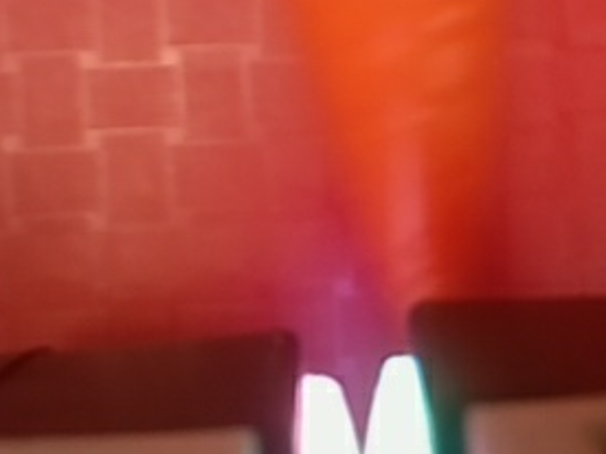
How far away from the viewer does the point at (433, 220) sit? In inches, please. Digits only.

2.7

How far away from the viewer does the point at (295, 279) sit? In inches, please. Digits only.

3.0

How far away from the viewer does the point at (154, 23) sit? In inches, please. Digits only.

3.0

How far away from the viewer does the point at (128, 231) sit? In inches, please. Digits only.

3.0

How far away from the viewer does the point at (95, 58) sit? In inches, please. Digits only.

3.0

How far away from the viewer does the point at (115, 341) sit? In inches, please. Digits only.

3.1

